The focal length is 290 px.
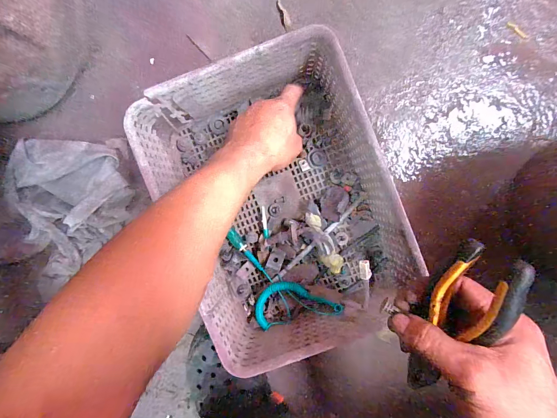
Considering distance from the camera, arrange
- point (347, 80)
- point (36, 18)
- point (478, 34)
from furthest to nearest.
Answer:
point (478, 34) > point (36, 18) > point (347, 80)

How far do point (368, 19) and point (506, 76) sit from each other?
8.16 inches

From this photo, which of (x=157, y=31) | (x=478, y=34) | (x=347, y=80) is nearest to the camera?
(x=347, y=80)

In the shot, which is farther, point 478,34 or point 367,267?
point 478,34

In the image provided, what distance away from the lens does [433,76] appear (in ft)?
1.345

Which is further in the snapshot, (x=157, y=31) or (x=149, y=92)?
(x=157, y=31)

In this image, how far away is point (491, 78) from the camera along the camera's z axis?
40.2 centimetres

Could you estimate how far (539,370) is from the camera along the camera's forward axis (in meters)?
0.181

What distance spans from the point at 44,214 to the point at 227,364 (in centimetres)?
36.7

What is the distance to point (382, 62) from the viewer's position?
0.424 metres

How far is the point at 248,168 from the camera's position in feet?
0.899

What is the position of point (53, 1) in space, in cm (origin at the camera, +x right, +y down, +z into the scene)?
(-29.9, -27.5, 38.6)

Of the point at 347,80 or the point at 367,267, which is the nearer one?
the point at 347,80

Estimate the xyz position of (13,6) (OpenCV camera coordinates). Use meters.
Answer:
(-0.304, -0.231, 0.334)

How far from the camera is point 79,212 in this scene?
1.437 feet

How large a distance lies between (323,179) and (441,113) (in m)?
0.188

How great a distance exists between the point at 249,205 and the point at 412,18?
355 mm

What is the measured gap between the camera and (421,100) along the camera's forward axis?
0.412m

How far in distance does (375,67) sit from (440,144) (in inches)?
5.73

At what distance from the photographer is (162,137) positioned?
0.408m

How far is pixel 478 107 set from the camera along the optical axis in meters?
0.404

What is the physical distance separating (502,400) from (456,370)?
0.027 metres

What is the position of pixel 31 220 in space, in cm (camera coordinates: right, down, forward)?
(-38.0, 1.7, 44.8)
